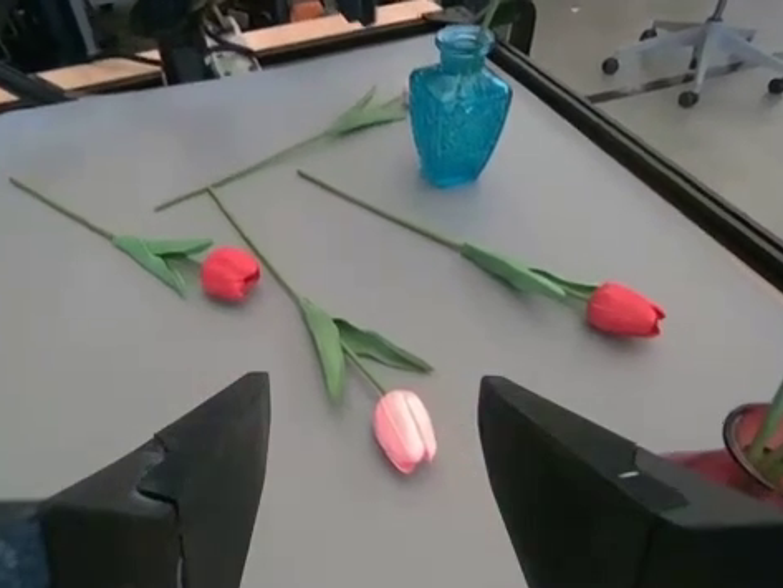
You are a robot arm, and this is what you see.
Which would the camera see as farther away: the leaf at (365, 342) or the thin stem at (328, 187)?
I think the thin stem.
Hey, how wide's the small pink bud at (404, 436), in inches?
The small pink bud at (404, 436): about 1.2 in.
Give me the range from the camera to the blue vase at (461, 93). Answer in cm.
42.0 cm or so.
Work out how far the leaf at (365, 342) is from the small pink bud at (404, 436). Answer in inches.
It comes to 3.3 in.
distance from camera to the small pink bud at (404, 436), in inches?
Looks like 11.9 in.
